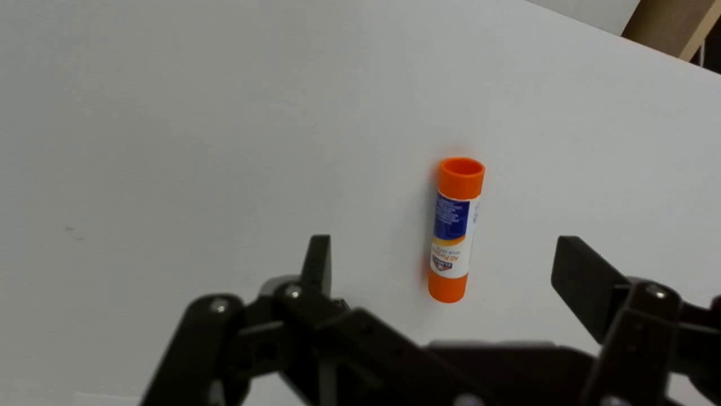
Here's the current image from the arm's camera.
At what distance from the camera does the glue stick at [455, 231] appear? Roughly is fine.
=> Approximately 261 mm
distance camera the point at [632, 199]
Roughly is fine.
=> Approximately 297 mm
Taking 100 mm as the threshold, is the point at [136, 264] beyond it from the camera? Return a boolean.
=> True
Verify: the point at [45, 352] has smaller depth from the camera than the point at [481, 155]. Return a boolean.
=> False
What's the distance from my viewpoint to the point at [252, 322]? Roughly is fine.
=> Approximately 111 mm
What's the z-distance of the point at [92, 61] from the camera? Roughly is fine.
=> Approximately 213 mm
What distance separates the point at [608, 299] from the camera? Roughly is fine.
=> Approximately 126 mm
